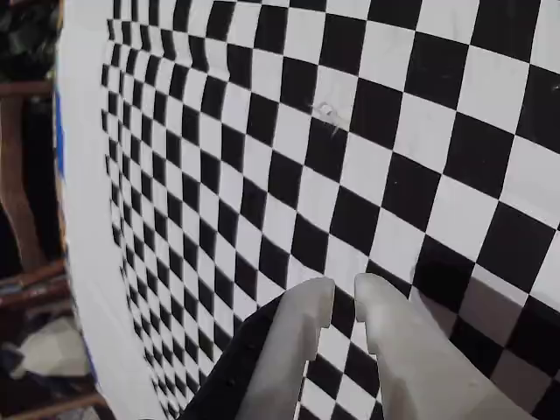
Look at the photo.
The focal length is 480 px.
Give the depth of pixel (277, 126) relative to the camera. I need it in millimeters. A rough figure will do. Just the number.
196
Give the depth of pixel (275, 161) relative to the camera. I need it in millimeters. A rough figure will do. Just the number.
202
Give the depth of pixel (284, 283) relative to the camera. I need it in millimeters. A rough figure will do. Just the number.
215
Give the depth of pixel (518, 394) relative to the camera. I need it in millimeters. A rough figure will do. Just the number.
131
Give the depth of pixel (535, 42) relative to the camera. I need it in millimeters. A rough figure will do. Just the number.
108
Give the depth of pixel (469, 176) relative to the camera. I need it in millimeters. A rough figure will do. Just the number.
134
